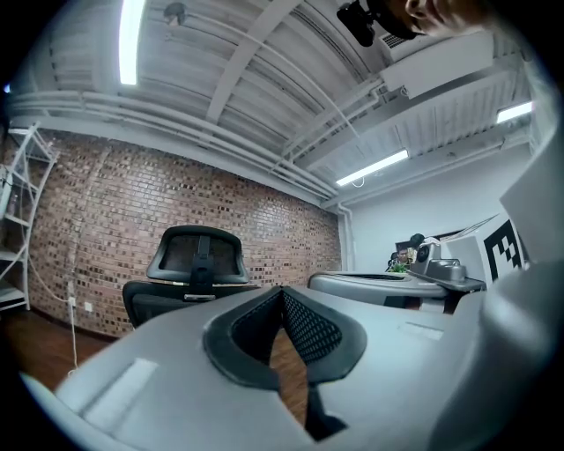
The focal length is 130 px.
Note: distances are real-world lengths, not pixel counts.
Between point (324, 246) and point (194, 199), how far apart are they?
2642mm

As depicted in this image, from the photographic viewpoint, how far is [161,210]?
118.5 centimetres

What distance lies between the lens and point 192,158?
149.9 centimetres

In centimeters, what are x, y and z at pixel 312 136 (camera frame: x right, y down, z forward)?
(47.6, -139.5, 185.7)

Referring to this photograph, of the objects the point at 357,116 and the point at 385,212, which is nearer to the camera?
the point at 357,116

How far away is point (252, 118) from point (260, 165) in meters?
0.693

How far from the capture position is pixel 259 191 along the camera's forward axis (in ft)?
6.922

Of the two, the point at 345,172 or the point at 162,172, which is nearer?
the point at 162,172

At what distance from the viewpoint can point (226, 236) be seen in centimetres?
44.5

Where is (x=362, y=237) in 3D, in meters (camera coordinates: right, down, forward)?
(1.880, 0.298, 2.830)

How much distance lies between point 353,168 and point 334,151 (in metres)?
0.921

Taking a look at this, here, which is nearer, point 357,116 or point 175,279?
point 175,279

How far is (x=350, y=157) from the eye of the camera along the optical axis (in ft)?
7.268

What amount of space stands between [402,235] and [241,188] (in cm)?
325.7

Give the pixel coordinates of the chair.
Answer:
(196, 265)

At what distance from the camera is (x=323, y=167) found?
2.556 meters

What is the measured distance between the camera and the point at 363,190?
2488 millimetres

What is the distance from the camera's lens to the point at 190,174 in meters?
1.463
